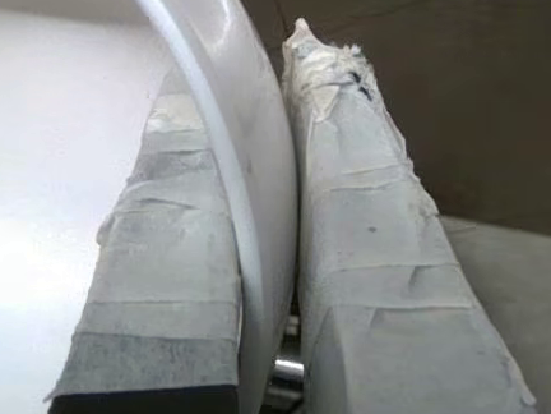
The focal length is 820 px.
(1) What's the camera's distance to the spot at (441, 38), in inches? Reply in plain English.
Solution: From the lens, the spot at (441, 38) is about 47.6 in away.
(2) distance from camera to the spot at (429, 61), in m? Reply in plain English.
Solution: The z-distance from the camera to the spot at (429, 61) is 1.223 m.
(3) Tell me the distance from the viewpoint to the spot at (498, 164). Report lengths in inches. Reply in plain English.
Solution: The spot at (498, 164) sits 48.2 in from the camera.
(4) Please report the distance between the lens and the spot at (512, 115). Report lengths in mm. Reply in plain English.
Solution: The z-distance from the camera to the spot at (512, 115) is 1200 mm.
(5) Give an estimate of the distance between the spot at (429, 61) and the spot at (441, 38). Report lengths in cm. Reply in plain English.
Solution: From the spot at (429, 61) to the spot at (441, 38) it is 3.8 cm.
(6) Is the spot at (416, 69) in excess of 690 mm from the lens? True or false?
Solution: true
